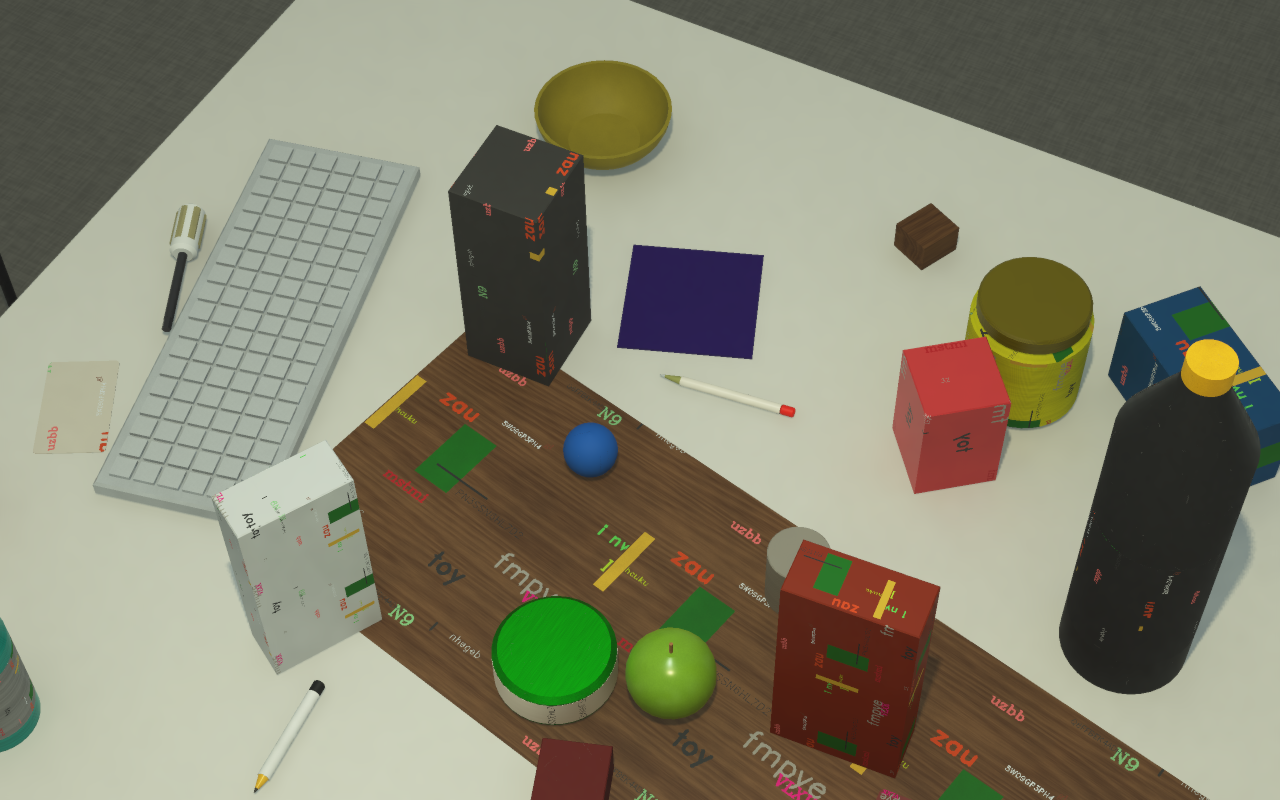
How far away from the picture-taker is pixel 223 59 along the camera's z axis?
305.0cm

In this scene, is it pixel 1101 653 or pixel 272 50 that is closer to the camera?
pixel 1101 653

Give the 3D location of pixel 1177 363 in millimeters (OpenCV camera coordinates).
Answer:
(383, -26, 1541)

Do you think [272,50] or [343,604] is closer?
[343,604]

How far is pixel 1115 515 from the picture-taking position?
133.2 centimetres

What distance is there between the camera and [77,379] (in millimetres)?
1639

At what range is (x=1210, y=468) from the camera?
50.06 inches

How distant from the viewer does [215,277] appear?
167.8 cm

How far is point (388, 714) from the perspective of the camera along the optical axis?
1.46 metres

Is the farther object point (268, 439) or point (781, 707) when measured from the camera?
point (268, 439)

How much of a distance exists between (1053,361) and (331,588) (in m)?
0.53

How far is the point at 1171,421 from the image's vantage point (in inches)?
49.89

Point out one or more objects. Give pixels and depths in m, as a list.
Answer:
- box [522, 253]: 1.517 m
- jar [1035, 335]: 1.524 m

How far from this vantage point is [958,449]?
1531mm

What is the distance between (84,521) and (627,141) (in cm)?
53.9

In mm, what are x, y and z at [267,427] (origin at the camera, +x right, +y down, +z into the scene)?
(-274, 20, 1589)

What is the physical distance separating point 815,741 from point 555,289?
37.9 cm

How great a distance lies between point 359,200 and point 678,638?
1.635ft
